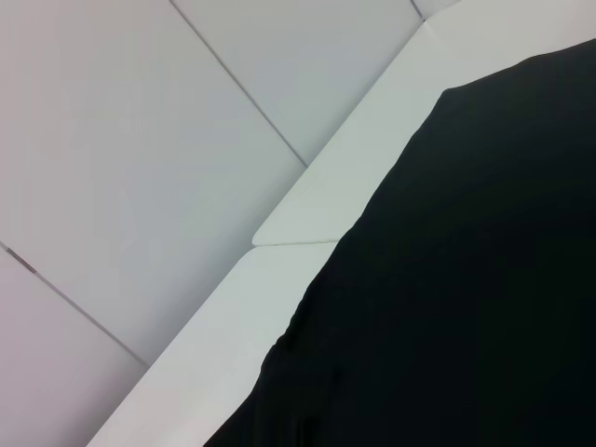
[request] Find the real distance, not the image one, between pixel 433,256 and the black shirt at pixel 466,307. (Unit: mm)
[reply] 80 mm.
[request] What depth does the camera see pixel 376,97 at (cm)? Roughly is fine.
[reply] 92 cm.
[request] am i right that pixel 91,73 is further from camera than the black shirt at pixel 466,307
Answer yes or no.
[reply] Yes.
